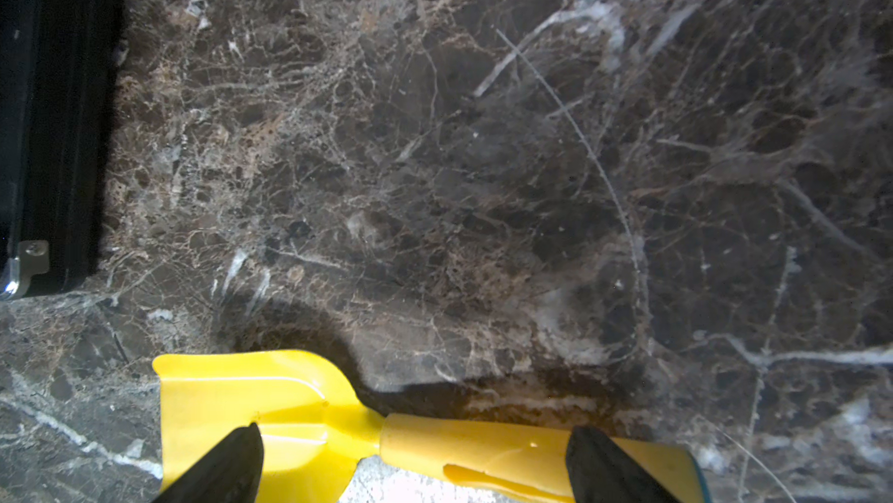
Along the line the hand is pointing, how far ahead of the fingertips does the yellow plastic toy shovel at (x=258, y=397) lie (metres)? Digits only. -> 0.040
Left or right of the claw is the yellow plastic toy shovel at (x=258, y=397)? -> left
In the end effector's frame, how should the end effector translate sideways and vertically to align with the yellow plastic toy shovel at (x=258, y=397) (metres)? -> left 0.067, down 0.030
